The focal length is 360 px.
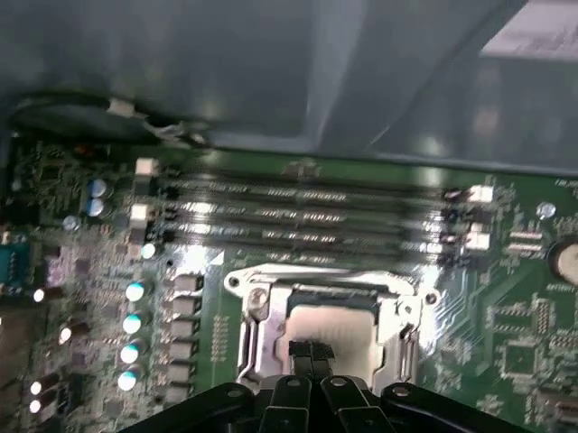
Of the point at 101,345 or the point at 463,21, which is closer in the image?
the point at 463,21

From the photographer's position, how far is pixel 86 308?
17.4cm

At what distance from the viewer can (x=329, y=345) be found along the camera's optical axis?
15.9cm

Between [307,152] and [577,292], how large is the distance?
0.148m

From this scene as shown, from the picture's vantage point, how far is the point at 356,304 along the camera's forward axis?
16.7 cm

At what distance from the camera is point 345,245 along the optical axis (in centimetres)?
17.2

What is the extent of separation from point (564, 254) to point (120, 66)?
19.9 cm

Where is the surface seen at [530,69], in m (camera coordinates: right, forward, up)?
(0.053, 0.077, 0.033)

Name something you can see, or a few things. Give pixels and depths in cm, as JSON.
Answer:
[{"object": "cpu", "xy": [331, 327], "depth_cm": 16.4}]

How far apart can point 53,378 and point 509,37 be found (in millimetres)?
216

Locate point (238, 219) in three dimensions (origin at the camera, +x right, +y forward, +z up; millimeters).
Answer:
(-24, 173, 1)

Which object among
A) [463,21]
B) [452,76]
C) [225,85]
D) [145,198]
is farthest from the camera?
[145,198]

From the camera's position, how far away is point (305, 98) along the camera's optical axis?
111 millimetres

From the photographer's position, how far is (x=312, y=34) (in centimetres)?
7.6

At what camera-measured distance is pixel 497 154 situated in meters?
0.150

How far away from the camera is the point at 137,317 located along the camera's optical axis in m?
0.167

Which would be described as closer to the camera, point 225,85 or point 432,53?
point 432,53

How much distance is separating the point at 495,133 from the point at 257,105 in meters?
0.083
